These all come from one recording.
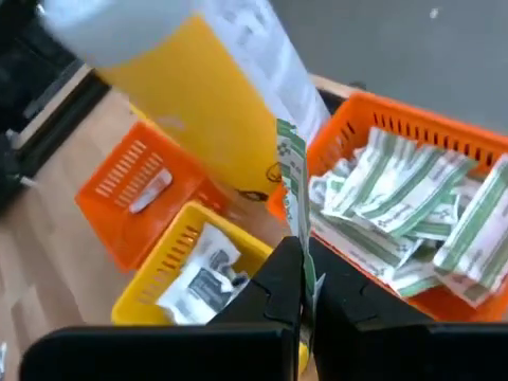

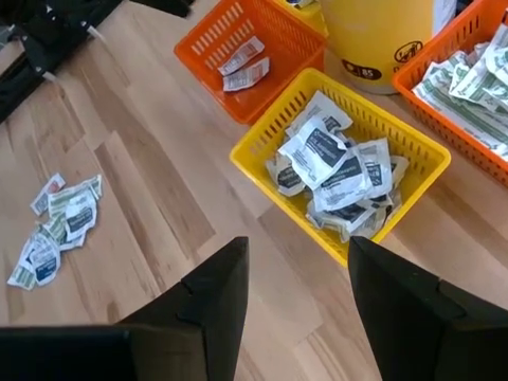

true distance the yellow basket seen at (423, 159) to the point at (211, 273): 10 inches
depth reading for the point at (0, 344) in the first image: 17 inches
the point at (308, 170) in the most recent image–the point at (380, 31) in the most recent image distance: 5 inches
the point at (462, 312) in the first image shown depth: 7 inches
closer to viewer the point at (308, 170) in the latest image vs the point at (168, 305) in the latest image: the point at (168, 305) in the latest image
